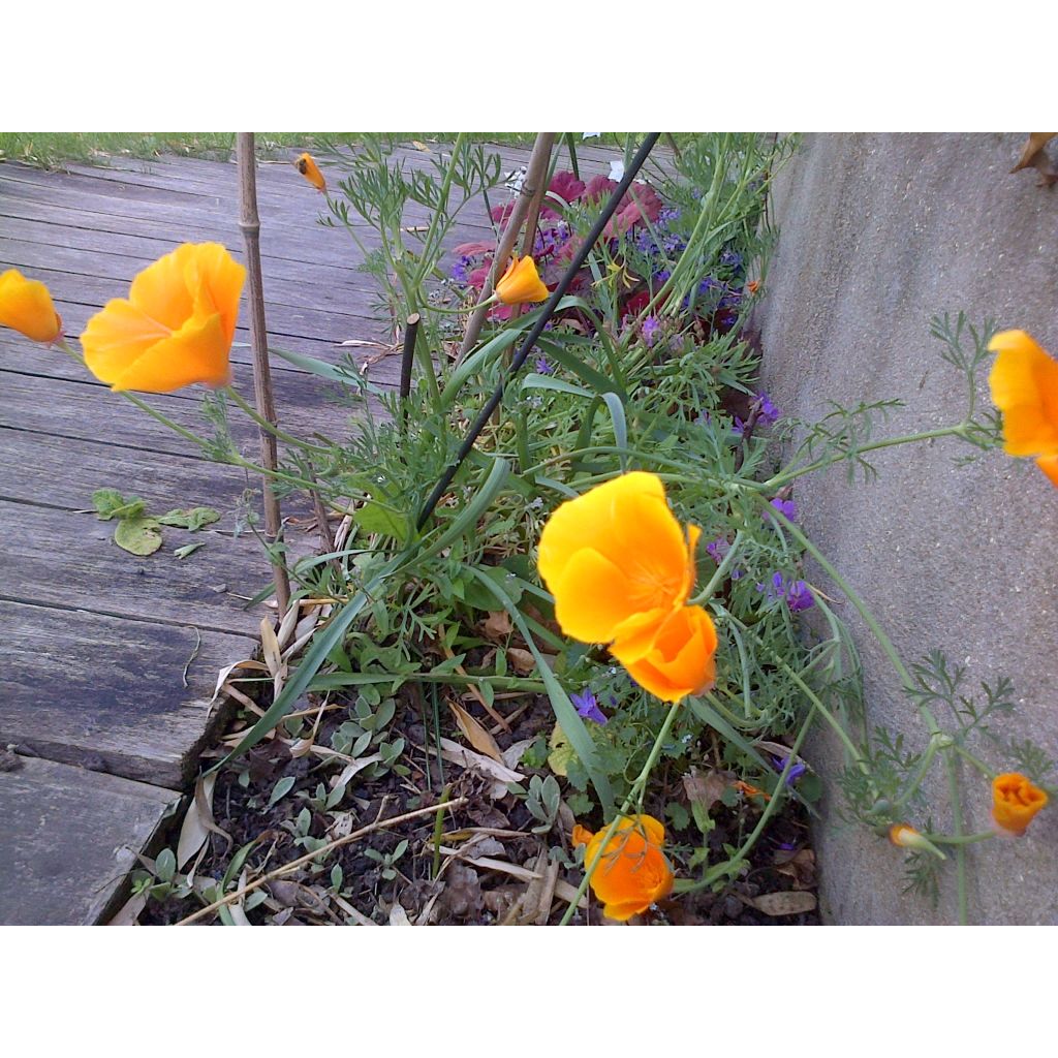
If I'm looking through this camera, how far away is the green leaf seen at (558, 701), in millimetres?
In this image, the depth of the green leaf seen at (558, 701) is roughly 615 mm.
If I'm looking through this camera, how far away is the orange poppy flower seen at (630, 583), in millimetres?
In this image, the depth of the orange poppy flower seen at (630, 583) is roughly 390 mm.
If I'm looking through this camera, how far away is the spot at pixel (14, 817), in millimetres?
In this image, the depth of the spot at pixel (14, 817) is roughly 612 mm.
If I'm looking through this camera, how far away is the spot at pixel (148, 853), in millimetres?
In this image, the depth of the spot at pixel (148, 853) is roughly 617 mm.
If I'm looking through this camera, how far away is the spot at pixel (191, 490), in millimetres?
In this image, the depth of the spot at pixel (191, 490) is roughly 846 mm.
